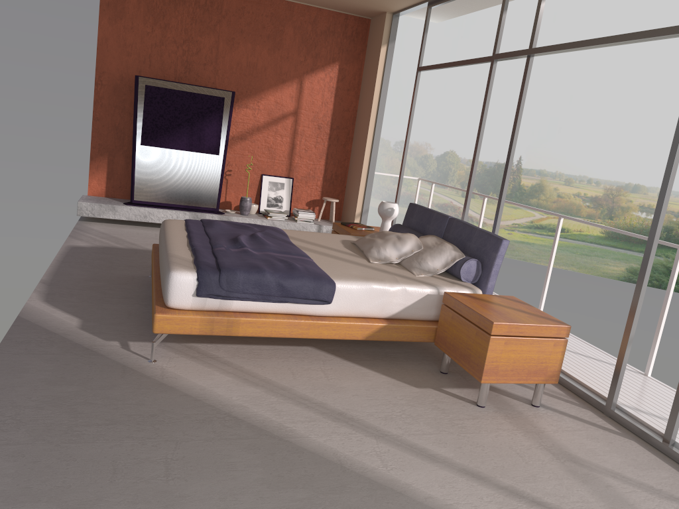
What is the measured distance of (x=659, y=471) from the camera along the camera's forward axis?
124 inches

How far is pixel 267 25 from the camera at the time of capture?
7812mm

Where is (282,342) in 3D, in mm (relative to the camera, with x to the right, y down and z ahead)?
(-405, 633, 4203)

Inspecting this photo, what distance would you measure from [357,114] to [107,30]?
3421 millimetres

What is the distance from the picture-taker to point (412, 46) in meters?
24.3

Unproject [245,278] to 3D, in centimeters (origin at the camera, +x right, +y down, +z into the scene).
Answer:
(-59, 15, 366)

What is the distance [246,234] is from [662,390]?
329 cm

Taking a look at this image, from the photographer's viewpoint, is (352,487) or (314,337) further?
(314,337)

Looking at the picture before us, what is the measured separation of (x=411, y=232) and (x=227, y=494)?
3.32 metres

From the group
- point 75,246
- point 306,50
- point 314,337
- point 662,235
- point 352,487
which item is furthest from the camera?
point 662,235

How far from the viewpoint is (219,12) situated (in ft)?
24.9

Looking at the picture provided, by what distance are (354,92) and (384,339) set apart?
5232 millimetres

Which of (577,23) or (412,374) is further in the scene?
(577,23)

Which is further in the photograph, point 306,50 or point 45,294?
point 306,50

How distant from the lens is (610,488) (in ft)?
9.54

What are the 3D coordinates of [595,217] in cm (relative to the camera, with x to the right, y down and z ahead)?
(983, -144, 2260)

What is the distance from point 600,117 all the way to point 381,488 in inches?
890

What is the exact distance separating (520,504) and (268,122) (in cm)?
646

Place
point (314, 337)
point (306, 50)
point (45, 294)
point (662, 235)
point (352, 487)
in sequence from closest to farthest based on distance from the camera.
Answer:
point (352, 487)
point (314, 337)
point (45, 294)
point (306, 50)
point (662, 235)

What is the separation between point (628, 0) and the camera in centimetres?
2127

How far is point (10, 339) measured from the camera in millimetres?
3578

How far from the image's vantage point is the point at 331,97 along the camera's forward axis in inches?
326

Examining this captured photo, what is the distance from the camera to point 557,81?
22475mm
